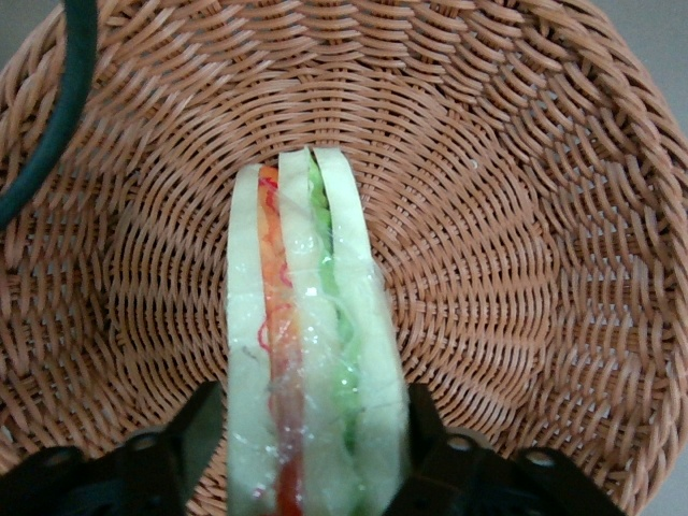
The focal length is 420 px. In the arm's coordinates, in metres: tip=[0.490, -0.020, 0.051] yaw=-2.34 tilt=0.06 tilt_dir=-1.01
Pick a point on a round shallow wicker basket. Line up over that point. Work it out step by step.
Round shallow wicker basket: pixel (517, 215)
Spot straight below the gripper: (315, 397)
Offset right in the image: about 0.093 m
Offset up in the image: about 0.071 m
Image right, in the arm's axes = (cos(yaw), sin(yaw)) = (cos(-2.34), sin(-2.34)) = (-0.696, -0.718)
Image up, in the arm's axes = (-sin(yaw), cos(yaw)) = (0.718, -0.696)
Move = offset right * image right + offset up * image up = 0.093 * (-0.696, -0.718) + 0.071 * (0.718, -0.696) = (-0.014, -0.116) m
New position = tip + move = (0.490, -0.020) + (-0.014, -0.116) = (0.476, -0.136) m
Length of the move = sqrt((-0.014)^2 + (-0.116)^2) = 0.117 m
Lined up before moving (within 0.02 m)? 0.117 >= 0.02, so no
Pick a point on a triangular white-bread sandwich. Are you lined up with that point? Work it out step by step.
Triangular white-bread sandwich: pixel (311, 356)
Spot straight below the gripper: (315, 397)
Offset right in the image: about 0.000 m
Offset up in the image: about 0.025 m
Image right, in the arm's axes = (cos(yaw), sin(yaw)) = (cos(-2.34), sin(-2.34)) = (-0.696, -0.718)
Image up, in the arm's axes = (-sin(yaw), cos(yaw)) = (0.718, -0.696)
Move = offset right * image right + offset up * image up = 0.000 * (-0.696, -0.718) + 0.025 * (0.718, -0.696) = (0.018, -0.017) m
New position = tip + move = (0.490, -0.020) + (0.018, -0.017) = (0.508, -0.037) m
Length of the move = sqrt(0.018^2 + (-0.017)^2) = 0.025 m
Lined up (within 0.02 m)? 0.025 >= 0.02, so no
